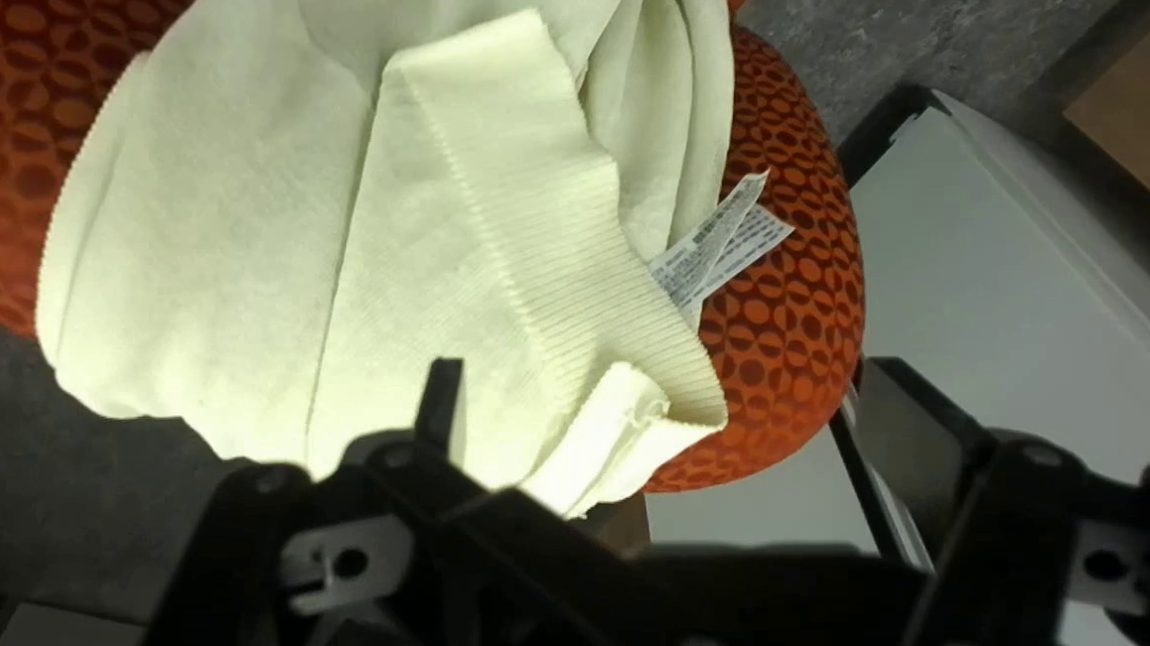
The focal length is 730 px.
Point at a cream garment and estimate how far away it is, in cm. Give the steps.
Location: (401, 158)
Endpoints: (56, 210), (694, 224)
Span in the image = √((694 − 56)² + (224 − 210)²) = 638 px
Actual span ≈ 26.6 cm
Depth = focal length × actual span / span in the image = 730 × 26.6 / 638 = 30.4 cm
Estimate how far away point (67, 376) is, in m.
0.286
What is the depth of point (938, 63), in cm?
122.0
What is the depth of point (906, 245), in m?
1.096
